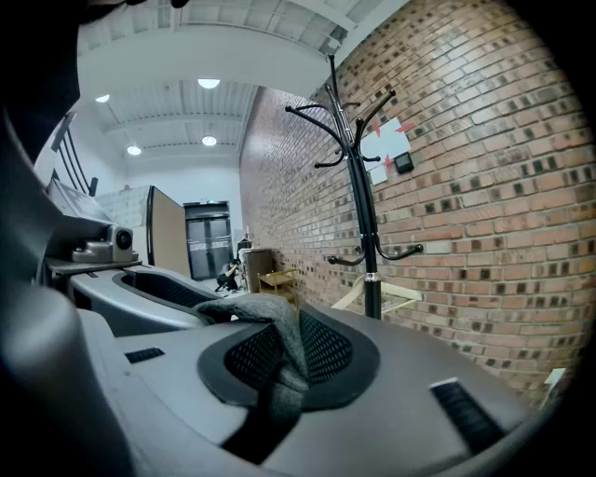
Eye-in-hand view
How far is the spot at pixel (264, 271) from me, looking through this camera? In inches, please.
86.0 inches, roughly.
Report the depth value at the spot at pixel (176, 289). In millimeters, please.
I'd estimate 103 millimeters.
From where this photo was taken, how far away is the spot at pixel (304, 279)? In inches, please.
Roughly 60.1 inches from the viewpoint.
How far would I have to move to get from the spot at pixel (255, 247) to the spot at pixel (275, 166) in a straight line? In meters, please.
Roughly 2.168 meters in a straight line.
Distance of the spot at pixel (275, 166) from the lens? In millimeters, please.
Approximately 1985 millimeters.
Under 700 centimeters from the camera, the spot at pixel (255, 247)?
Yes.
